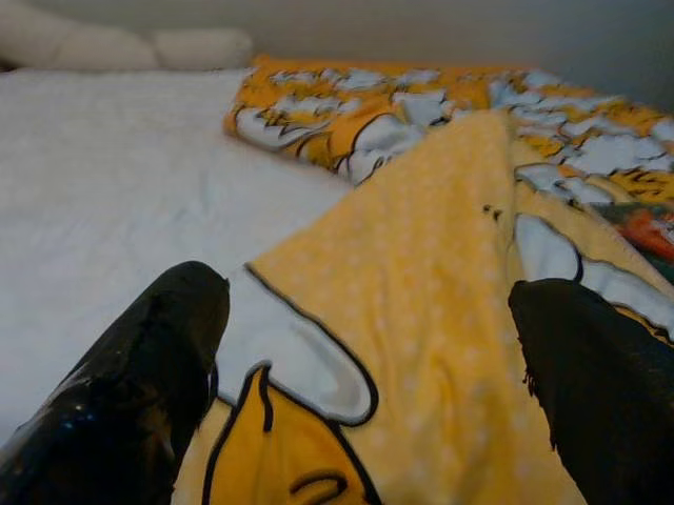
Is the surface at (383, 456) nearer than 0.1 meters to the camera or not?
nope

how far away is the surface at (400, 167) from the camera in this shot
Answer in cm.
Somewhere near 52.1 centimeters.

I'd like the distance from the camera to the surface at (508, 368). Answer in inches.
The surface at (508, 368) sits about 11.0 inches away.

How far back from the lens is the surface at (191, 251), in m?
Depth: 0.463 meters.

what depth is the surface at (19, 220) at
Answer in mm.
That's 522 millimeters.

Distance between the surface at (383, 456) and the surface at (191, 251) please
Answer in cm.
approx 29.6 centimeters

